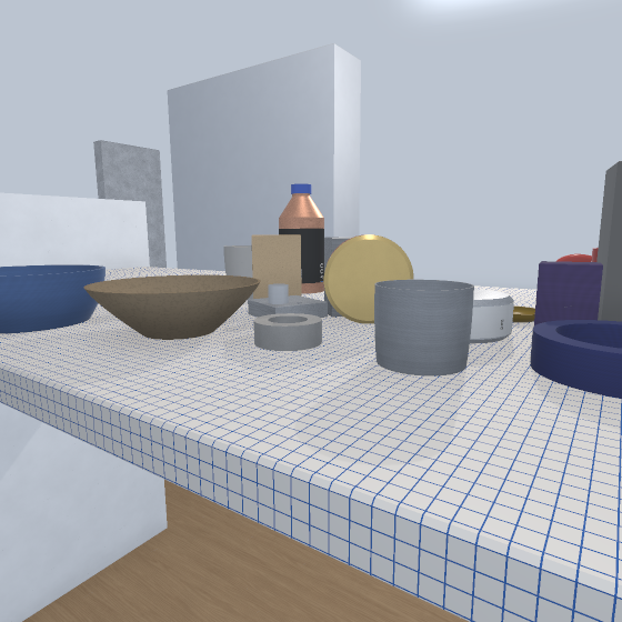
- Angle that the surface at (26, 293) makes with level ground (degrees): 77°
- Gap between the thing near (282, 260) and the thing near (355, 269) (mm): 73mm
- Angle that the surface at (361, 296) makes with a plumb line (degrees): 0°
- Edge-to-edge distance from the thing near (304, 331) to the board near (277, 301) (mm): 53mm
